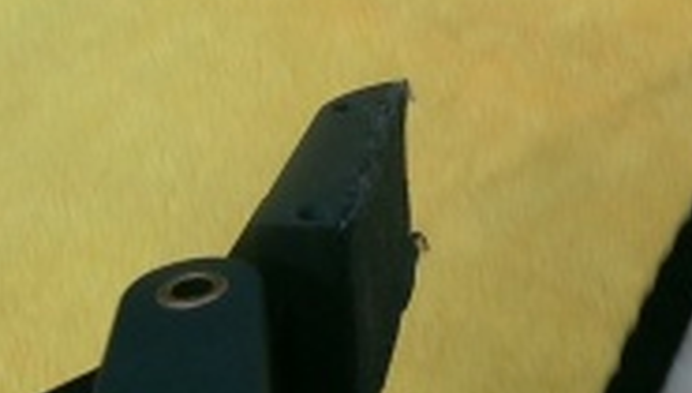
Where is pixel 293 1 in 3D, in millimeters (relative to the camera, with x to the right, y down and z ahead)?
(-14, -52, 221)

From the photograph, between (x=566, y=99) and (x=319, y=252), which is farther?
(x=566, y=99)

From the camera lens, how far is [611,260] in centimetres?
16.8

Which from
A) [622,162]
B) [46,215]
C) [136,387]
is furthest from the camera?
[46,215]

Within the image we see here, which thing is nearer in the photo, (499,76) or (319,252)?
(319,252)

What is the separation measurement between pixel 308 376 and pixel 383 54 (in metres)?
0.139

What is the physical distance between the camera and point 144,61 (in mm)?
221

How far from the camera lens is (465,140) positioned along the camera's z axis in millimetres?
190

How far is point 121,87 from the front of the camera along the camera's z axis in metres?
0.218

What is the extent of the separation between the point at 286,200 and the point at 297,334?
0.040 feet

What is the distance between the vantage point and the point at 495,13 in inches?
8.08

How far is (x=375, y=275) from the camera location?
83mm

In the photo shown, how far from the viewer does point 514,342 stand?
16.6cm

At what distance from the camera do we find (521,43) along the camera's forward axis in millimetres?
199

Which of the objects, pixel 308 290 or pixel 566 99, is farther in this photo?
pixel 566 99

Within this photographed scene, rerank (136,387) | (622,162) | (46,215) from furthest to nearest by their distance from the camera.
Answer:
1. (46,215)
2. (622,162)
3. (136,387)

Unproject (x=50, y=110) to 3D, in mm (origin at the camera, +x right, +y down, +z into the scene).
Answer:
(-72, -22, 220)

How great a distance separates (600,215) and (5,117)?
14.8 cm

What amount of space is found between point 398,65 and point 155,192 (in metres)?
0.064

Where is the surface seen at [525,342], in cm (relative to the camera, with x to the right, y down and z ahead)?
(3.6, 3.0, 16.5)

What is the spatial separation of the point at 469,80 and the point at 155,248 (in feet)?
0.266

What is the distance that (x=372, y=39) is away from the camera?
21.0 centimetres
